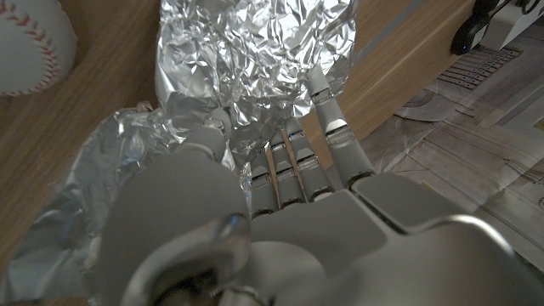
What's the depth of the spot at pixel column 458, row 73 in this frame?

approx. 47.8 cm

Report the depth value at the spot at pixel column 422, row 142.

approx. 44.6 cm

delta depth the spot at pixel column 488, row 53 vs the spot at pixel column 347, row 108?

approx. 6.7 cm

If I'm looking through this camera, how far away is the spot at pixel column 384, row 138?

approx. 50.3 cm

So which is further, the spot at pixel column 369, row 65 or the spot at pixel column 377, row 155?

the spot at pixel column 377, row 155

